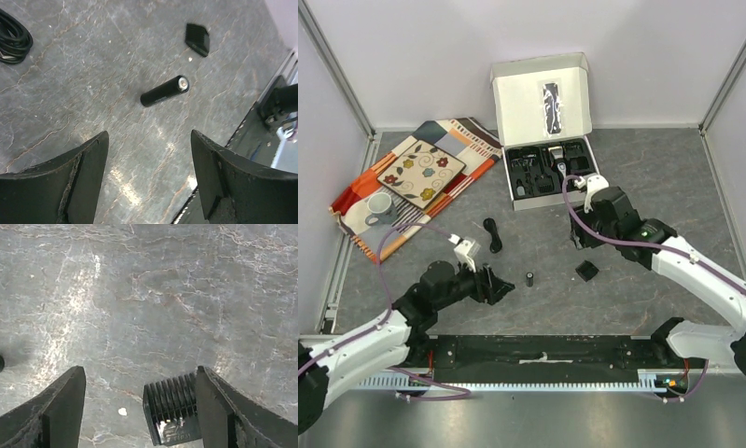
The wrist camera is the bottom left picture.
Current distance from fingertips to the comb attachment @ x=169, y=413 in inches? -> around 5.4 inches
